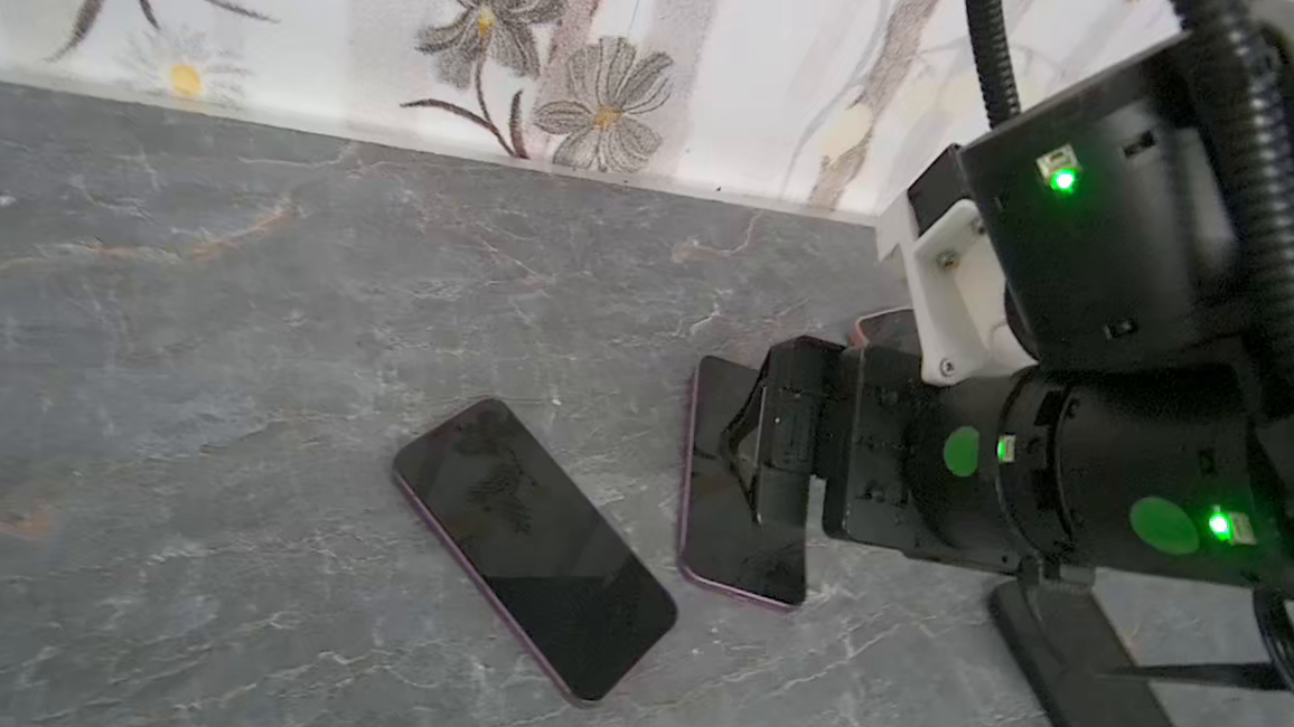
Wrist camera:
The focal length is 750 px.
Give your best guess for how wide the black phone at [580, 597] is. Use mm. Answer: about 68 millimeters
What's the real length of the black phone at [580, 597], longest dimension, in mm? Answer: about 143 millimeters
